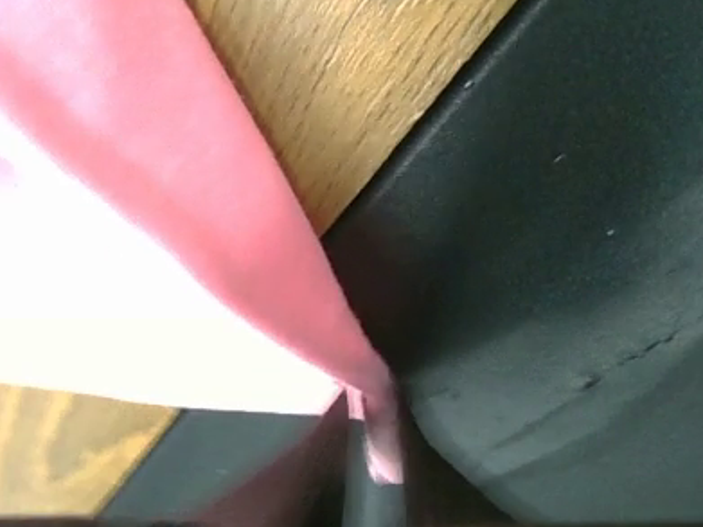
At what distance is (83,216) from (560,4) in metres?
0.090

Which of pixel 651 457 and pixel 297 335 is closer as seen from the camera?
pixel 297 335

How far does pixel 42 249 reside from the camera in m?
0.142

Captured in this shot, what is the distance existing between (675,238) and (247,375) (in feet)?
0.309

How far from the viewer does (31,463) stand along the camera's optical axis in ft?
0.728

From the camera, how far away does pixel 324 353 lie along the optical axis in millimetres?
139

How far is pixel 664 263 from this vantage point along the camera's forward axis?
0.122m

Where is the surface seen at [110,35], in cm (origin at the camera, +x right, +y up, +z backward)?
(-3.6, 3.4, -11.0)

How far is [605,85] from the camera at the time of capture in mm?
105

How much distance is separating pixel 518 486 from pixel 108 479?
127 millimetres

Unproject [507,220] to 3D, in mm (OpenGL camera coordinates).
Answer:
(28, 8, -124)

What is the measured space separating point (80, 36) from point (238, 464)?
129mm

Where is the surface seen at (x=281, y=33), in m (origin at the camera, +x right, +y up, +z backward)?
(-0.011, 0.035, -0.112)

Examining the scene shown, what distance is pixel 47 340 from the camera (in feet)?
0.543

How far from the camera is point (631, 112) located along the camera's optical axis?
10.6 centimetres

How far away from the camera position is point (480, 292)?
0.137m

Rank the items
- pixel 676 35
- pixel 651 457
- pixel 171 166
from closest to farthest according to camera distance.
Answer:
1. pixel 676 35
2. pixel 171 166
3. pixel 651 457

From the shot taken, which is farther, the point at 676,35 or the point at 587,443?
the point at 587,443

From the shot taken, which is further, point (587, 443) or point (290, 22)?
point (587, 443)

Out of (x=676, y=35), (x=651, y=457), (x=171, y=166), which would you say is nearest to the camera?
(x=676, y=35)

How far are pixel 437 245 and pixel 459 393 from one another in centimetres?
4.3

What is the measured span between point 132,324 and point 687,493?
139 millimetres

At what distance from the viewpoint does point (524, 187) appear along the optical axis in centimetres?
11.9
